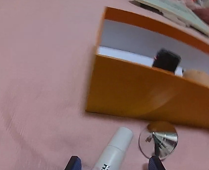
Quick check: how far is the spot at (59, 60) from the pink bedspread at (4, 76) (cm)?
About 7.3cm.
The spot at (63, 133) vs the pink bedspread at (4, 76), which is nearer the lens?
The spot at (63, 133).
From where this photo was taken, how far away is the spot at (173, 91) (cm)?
About 11.6cm.
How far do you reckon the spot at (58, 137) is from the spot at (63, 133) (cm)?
About 0.5cm.
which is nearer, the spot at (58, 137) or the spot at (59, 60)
The spot at (58, 137).
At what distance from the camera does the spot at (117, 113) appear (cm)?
About 14.3cm.
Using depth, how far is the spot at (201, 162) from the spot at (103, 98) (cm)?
About 12.3cm.
